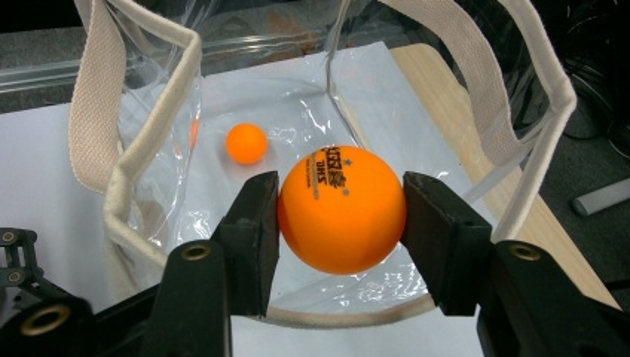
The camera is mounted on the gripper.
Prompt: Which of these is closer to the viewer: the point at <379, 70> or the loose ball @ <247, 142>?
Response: loose ball @ <247, 142>

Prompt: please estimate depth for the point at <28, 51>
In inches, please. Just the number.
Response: 42.9

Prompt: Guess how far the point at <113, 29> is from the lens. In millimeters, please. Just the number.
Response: 187

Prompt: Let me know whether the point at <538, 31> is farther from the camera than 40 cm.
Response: No.

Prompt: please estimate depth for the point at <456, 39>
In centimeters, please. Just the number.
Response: 23.2

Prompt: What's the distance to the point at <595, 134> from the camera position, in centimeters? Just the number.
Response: 134.3

